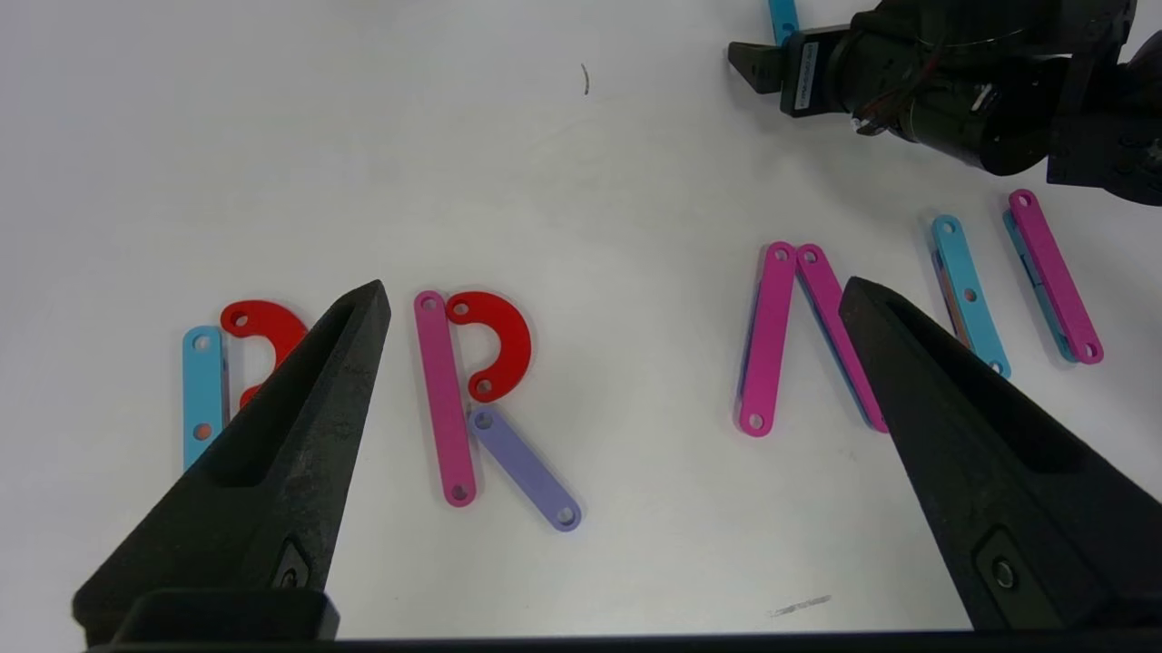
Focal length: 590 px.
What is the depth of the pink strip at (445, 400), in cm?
35.3
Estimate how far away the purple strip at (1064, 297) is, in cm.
42.1
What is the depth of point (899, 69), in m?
0.325
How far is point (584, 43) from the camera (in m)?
0.452
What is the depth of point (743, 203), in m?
0.415
